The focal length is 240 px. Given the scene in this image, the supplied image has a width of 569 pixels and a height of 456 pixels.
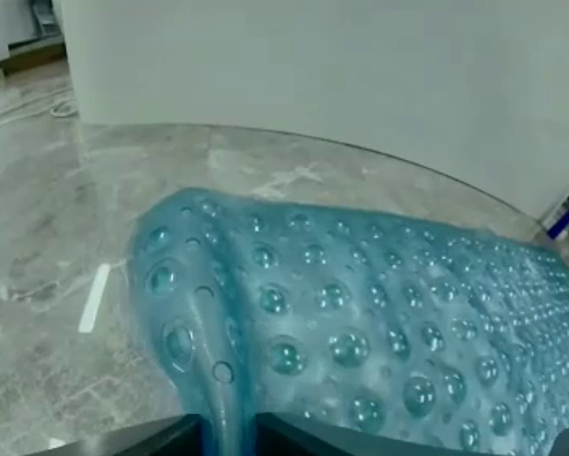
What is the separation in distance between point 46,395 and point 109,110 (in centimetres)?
42.1

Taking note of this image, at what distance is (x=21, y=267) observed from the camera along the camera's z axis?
121 mm

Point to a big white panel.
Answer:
(346, 15)

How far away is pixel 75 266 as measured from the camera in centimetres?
13.8

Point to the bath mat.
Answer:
[395,338]

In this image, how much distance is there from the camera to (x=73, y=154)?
0.260 m

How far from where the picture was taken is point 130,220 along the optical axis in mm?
188

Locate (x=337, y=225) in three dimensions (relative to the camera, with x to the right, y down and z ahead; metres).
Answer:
(0.039, -0.002, 0.191)

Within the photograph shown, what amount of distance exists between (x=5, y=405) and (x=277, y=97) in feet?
1.577

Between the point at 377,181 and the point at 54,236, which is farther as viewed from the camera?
the point at 377,181

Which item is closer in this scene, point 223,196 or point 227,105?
point 223,196

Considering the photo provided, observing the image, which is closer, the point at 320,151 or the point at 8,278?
the point at 8,278

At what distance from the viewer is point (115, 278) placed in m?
0.140

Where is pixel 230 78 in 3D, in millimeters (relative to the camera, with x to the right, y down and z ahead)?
(-72, -234, 365)

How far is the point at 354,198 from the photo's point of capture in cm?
31.6

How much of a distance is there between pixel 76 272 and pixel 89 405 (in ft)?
0.325

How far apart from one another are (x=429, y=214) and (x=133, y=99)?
47.4cm

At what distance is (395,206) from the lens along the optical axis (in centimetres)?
33.8

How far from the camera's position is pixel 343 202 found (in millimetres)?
298
